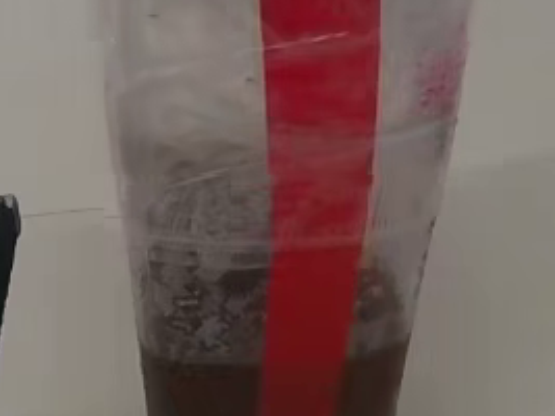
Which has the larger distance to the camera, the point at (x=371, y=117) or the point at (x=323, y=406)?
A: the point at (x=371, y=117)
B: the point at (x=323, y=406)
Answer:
B
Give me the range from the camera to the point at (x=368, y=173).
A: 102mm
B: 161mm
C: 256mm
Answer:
A
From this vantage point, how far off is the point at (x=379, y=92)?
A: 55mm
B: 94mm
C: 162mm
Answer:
B
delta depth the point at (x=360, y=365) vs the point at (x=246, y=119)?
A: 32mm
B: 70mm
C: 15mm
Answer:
A
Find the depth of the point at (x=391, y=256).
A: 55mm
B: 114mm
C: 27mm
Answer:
B
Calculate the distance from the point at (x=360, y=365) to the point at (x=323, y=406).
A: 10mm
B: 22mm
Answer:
A
